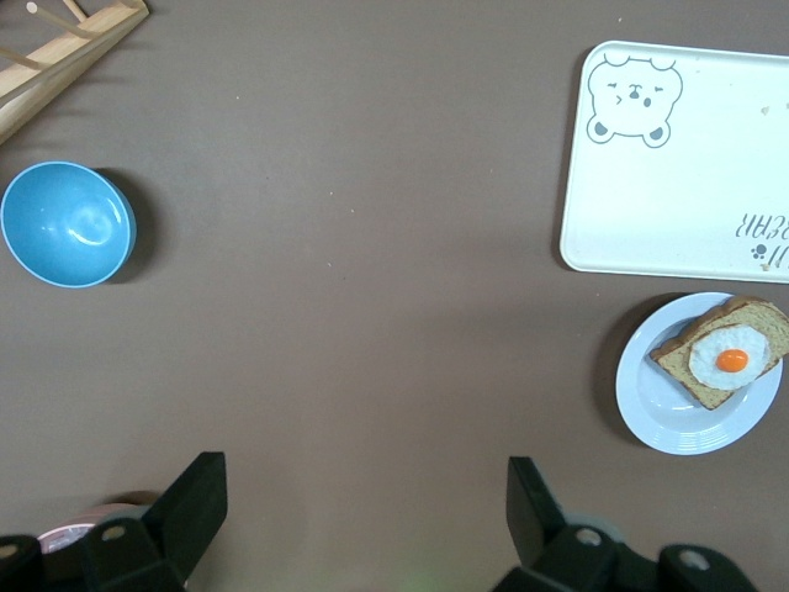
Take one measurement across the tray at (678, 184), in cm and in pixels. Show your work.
Actual size ≈ 26.8 cm
Edge pixels: (673, 275), (686, 48)
Apparent size = √((686 - 673)² + (275 - 48)²) = 227 px
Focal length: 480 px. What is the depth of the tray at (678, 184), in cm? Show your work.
Distance = focal length · actual size / apparent size = 480 · 26.8 / 227 = 56.7 cm
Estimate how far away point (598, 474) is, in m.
0.663
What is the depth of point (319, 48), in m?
0.537
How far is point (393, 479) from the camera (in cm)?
64.7
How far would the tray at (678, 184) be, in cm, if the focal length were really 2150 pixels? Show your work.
Distance = focal length · actual size / apparent size = 2150 · 26.8 / 227 = 253.8 cm
